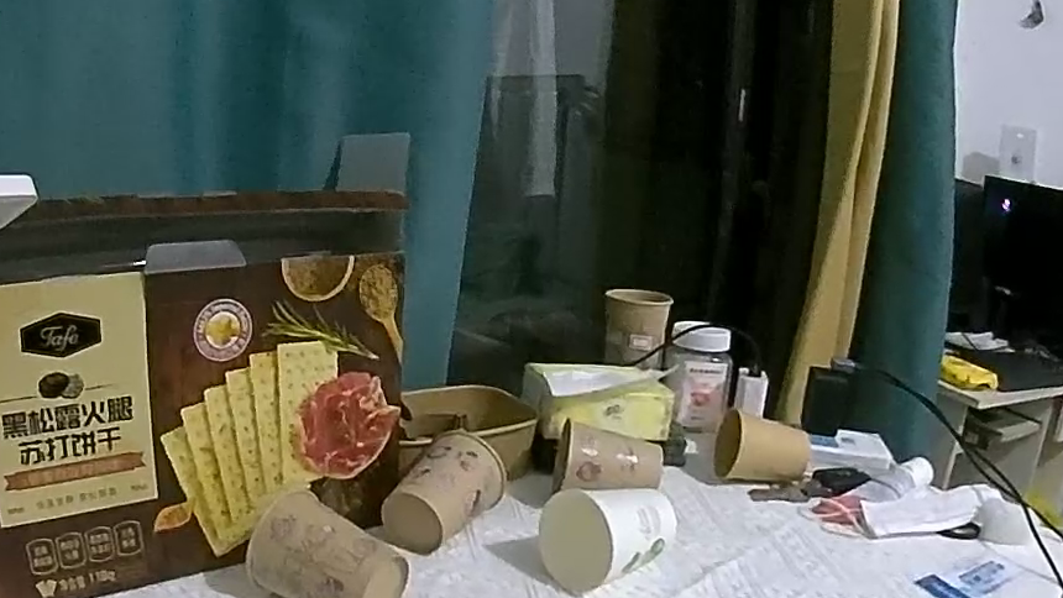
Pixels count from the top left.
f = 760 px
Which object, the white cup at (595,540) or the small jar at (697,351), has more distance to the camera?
The small jar, I'd say.
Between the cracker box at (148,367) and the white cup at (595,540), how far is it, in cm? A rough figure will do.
Straight line: 31 centimeters.
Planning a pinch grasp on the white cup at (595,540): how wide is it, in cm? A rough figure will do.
6 centimeters or so.
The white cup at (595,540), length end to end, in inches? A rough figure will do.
It's 4 inches long.
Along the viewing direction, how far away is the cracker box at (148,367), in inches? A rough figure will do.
The depth is 17 inches.
